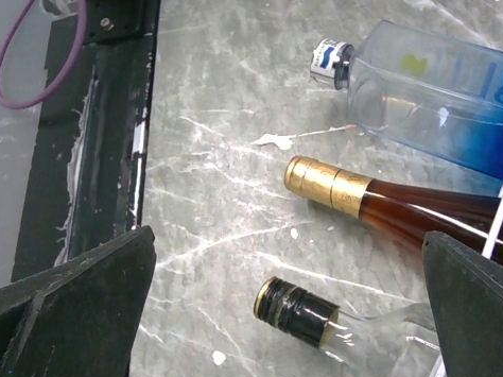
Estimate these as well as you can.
Which of the gripper's sides, left or right, faces the bottle at (x=383, y=346) from the wrist camera's view?
right
Would taping a card over the right half of the image leave the bottle at (x=383, y=346) mostly uncovered?
no
